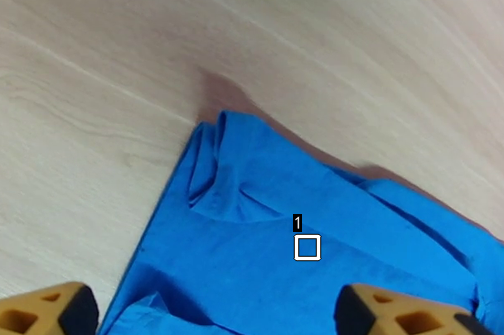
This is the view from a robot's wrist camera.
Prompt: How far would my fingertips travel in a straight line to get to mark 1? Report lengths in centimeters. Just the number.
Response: 17.5

